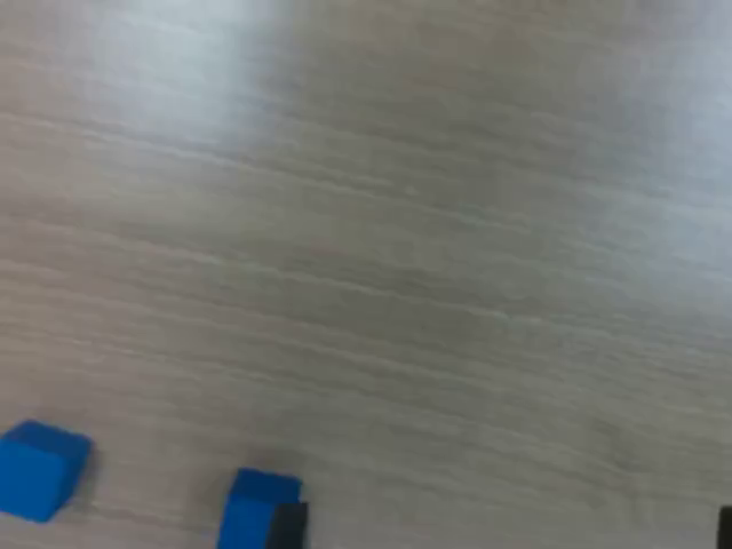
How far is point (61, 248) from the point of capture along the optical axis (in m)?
0.265

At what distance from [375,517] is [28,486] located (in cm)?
12.8

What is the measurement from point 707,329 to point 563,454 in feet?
0.243

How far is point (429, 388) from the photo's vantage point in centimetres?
27.4

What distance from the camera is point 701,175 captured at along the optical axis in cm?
26.9

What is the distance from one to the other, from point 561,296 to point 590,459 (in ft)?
0.218

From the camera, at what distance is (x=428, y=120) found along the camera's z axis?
0.264 metres

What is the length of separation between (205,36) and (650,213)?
7.09 inches

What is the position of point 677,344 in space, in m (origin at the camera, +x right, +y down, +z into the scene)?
(0.122, 0.027, 0.276)

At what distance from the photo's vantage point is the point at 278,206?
266 millimetres

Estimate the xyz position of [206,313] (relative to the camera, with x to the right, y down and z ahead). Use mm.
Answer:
(-61, 14, 269)

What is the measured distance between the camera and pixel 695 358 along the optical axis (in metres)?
0.277

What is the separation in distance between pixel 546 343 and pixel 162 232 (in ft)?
0.504

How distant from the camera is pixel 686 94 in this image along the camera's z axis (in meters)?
0.266

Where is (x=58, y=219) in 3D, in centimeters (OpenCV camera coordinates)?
(-11.4, -2.2, 26.4)

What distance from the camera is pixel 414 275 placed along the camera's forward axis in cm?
27.0

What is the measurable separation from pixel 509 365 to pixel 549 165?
0.259ft

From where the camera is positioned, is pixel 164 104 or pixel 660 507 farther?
pixel 660 507

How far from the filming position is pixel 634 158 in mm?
268

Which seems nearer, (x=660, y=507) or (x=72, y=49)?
(x=72, y=49)
